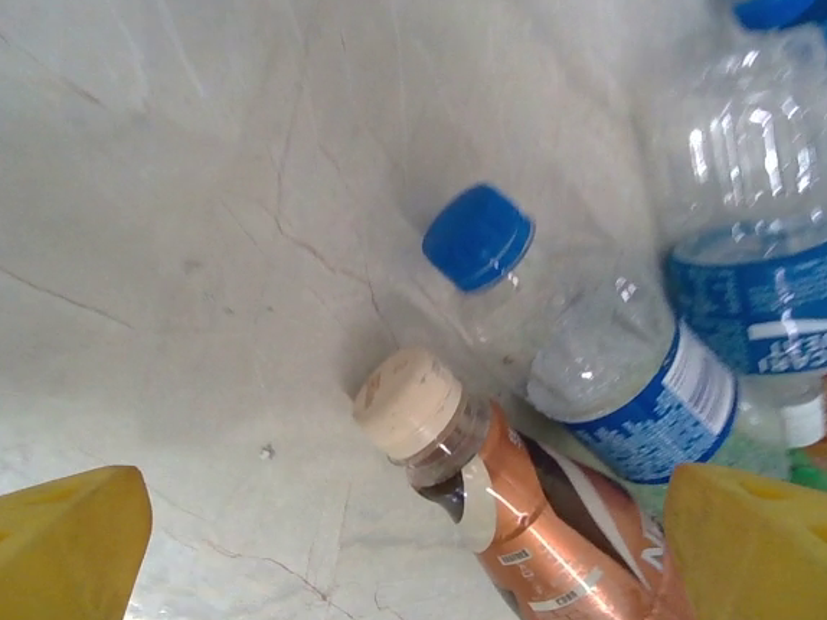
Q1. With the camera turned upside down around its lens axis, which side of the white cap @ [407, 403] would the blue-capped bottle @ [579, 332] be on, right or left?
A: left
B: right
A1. A

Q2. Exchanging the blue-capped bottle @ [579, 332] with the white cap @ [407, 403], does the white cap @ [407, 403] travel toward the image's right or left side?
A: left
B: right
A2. B

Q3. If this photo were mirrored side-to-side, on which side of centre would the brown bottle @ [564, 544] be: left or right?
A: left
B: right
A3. A

